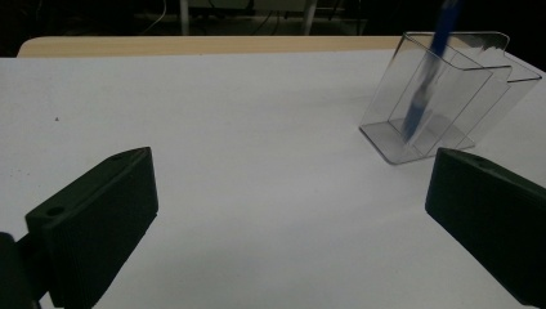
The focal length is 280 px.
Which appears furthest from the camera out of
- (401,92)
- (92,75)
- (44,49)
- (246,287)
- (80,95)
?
(44,49)

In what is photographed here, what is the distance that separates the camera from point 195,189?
214mm

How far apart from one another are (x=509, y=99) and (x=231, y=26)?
70.80 inches

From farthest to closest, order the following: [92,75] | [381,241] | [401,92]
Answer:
[92,75]
[401,92]
[381,241]

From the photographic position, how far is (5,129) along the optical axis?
225 mm

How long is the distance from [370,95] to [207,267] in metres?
0.279

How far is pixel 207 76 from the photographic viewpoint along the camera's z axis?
0.322 meters

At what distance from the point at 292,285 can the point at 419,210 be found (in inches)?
5.09

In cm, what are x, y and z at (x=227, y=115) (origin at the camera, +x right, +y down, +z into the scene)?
(-4.6, -4.0, 28.1)

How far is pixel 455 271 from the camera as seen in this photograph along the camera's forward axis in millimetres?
200

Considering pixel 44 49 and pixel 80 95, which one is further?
pixel 44 49

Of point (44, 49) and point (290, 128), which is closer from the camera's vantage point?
point (290, 128)

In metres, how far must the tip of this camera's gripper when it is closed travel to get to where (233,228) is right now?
0.105

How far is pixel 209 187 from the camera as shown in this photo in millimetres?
217

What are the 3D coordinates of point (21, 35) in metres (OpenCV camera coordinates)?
(-1.049, -0.497, 1.158)

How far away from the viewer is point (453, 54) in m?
0.231

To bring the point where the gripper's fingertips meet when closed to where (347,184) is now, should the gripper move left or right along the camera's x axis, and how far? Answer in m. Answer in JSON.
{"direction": "right", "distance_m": 0.054}

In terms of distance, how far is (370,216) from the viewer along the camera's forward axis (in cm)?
22.2

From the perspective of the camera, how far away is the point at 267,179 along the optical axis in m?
0.231

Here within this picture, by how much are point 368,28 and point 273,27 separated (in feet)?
2.252

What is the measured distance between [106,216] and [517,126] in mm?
461

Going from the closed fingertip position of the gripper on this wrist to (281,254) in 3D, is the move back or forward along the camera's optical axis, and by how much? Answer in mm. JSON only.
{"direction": "forward", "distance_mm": 77}

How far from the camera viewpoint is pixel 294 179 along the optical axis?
0.236m

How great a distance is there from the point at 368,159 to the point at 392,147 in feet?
0.088

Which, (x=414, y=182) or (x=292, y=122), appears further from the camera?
(x=292, y=122)

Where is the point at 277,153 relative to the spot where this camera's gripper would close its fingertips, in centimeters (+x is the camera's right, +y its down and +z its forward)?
(-0.6, -0.3, 14.2)

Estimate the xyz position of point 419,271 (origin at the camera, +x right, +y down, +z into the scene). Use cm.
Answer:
(10.3, 8.2, 19.6)
